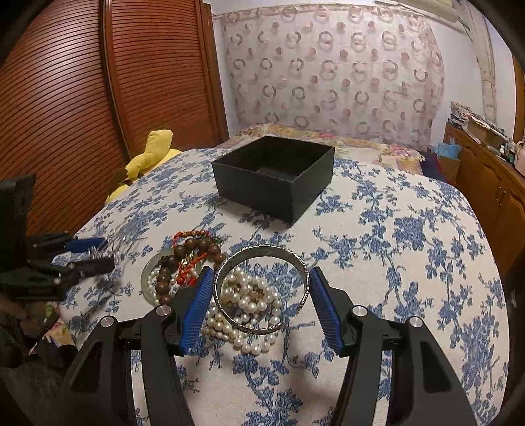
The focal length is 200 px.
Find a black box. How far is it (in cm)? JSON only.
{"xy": [276, 169], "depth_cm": 34.7}
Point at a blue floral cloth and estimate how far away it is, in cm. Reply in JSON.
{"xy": [396, 238], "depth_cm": 19.6}
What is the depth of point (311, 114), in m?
1.866
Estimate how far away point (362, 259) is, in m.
0.184
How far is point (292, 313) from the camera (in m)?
0.153
